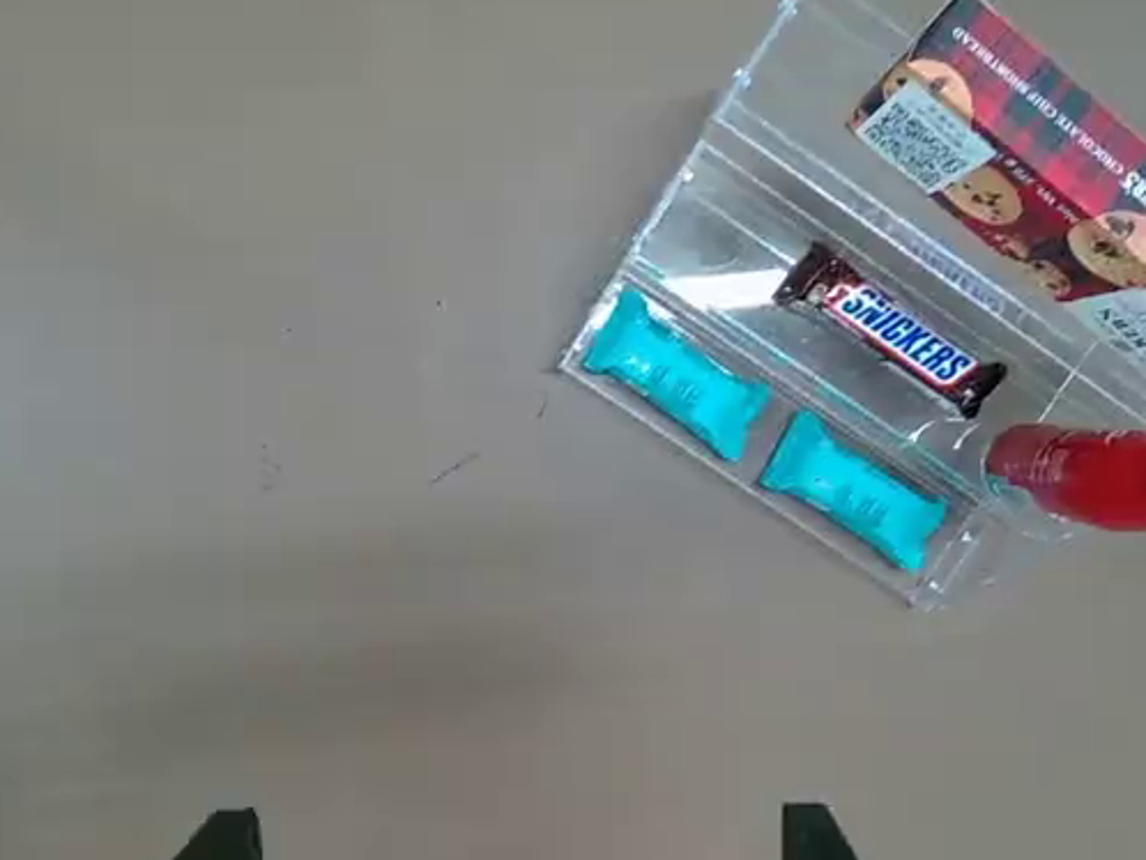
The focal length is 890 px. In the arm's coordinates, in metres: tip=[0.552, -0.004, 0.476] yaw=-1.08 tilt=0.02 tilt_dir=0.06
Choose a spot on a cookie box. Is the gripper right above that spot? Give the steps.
Cookie box: at (1094, 185)
Going straight down, the gripper lands at: (562, 512)
Offset right in the image ≈ 0.230 m
Offset up in the image ≈ 0.164 m
Image right, in the arm's axes = (cos(yaw), sin(yaw)) = (cos(-1.08), sin(-1.08)) = (0.471, -0.882)
Image up, in the arm's axes = (-sin(yaw), cos(yaw)) = (0.882, 0.471)
Move = offset right × image right + offset up × image up = 0.230 × (0.471, -0.882) + 0.164 × (0.882, 0.471) = (0.253, -0.126) m
New position = tip + move = (0.552, -0.004) + (0.253, -0.126) = (0.805, -0.130) m
Distance to move = √(0.253² + (-0.126)²) = 0.283 m
Lined up (within 0.02 m)? 0.283 ≥ 0.02, so no
